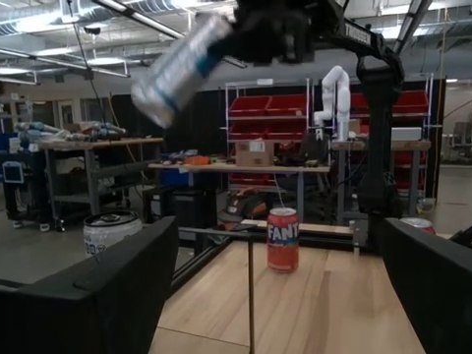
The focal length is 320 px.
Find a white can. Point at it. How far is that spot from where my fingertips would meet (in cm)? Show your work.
Where the fingertips would meet: at (288, 235), depth ≈ 11.0 cm
White can: at (109, 226), depth ≈ 31.3 cm
Ahead = object depth − fingertip depth = 31.3 − 11.0 = 20.3 cm
Right of the fingertips ≈ -15.7 cm
Down from the fingertips ≈ 2.7 cm
Distance = √(ahead² + right² + down²) = √(20.3² + (-15.7)² + 2.7²) = 25.8 cm
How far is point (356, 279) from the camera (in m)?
0.614
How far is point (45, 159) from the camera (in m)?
3.129
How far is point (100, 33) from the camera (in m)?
4.863
